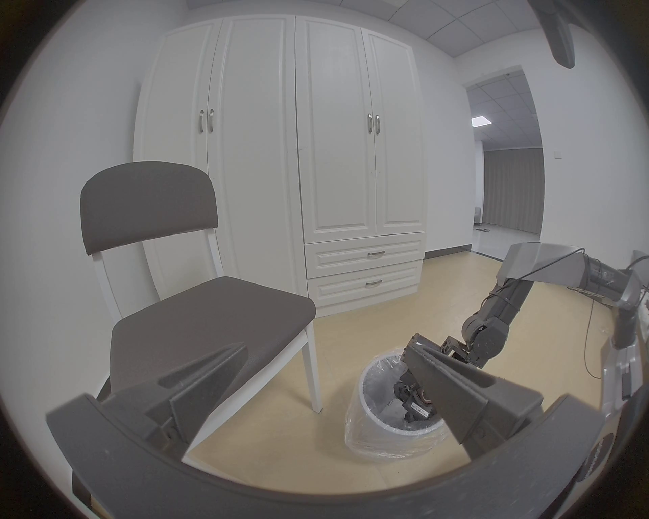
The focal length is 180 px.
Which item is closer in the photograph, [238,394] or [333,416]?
[238,394]

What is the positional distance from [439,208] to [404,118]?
1.28m

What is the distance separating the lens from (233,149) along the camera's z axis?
0.62 metres

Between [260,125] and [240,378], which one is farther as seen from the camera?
[260,125]

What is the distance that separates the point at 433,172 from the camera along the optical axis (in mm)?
1554

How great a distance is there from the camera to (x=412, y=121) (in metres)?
0.79

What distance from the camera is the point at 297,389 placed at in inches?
22.01

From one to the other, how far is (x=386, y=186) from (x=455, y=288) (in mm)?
983

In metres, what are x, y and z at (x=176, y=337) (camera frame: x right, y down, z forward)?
(-0.258, 0.134, 0.234)

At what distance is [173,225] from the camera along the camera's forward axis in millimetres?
375

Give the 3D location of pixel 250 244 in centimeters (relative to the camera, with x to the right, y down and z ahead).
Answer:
(-33.8, -7.1, 76.5)

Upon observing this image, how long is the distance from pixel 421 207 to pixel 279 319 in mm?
1054

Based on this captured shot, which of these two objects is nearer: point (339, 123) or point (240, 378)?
point (240, 378)

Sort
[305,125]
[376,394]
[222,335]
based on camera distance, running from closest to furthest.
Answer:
[222,335] → [376,394] → [305,125]

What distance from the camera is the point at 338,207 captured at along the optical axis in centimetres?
83.6

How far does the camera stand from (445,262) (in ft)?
5.66

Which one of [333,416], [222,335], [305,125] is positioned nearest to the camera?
[222,335]

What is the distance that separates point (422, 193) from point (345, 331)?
3.030 ft

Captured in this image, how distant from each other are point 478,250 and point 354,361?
2590 millimetres

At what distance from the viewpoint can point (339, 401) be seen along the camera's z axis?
505mm

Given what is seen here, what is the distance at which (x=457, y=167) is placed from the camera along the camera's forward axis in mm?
1633

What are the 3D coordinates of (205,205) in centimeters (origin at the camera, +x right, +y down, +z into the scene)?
(-35.6, -16.5, 45.3)

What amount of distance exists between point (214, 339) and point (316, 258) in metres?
0.66
